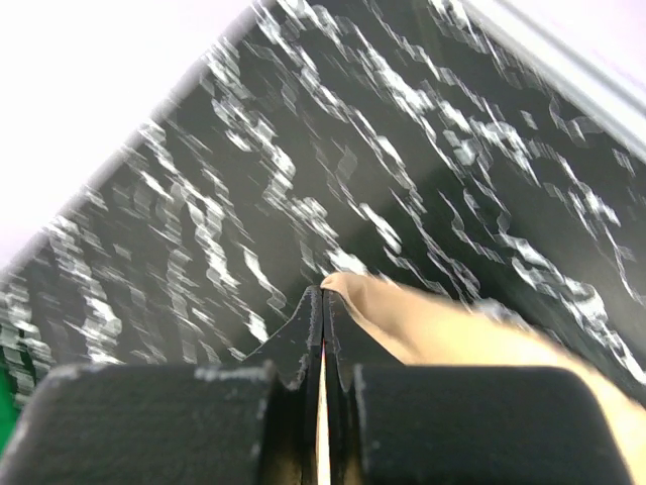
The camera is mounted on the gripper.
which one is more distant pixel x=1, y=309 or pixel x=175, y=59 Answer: pixel x=1, y=309
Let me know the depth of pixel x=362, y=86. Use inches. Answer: 17.5 in
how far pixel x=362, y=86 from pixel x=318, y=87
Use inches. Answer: 2.2 in
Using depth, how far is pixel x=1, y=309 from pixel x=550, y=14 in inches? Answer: 33.6 in
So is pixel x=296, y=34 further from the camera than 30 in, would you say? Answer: nope
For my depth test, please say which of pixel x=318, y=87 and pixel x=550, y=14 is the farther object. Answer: pixel x=318, y=87
